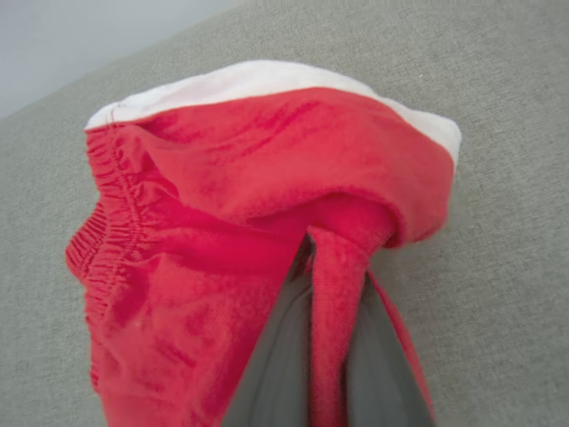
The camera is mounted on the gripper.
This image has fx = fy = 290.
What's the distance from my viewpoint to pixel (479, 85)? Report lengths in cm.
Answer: 14.0
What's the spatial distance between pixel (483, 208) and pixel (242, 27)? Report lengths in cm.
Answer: 19.0
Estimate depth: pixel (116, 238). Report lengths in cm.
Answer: 15.6
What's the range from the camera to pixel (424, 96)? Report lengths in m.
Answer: 0.146
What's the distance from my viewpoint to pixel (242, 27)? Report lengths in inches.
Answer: 8.0
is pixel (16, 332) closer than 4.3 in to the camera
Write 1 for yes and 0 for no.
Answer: 0
